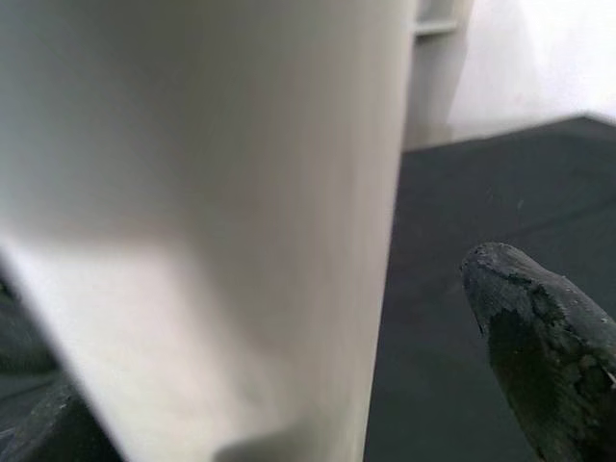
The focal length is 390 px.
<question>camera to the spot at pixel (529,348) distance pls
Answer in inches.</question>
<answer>Maybe 2.7 in.</answer>
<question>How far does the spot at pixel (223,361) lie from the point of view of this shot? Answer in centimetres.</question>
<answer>It's about 6.2 cm away.</answer>
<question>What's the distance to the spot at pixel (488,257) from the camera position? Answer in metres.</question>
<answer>Looks like 0.088 m.</answer>
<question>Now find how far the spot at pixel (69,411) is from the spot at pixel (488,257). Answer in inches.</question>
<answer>Straight line: 3.4 in.</answer>
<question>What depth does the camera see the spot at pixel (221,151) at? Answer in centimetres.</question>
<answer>Roughly 5.1 cm.</answer>
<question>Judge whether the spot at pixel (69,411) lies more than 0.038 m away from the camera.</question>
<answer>Yes.</answer>
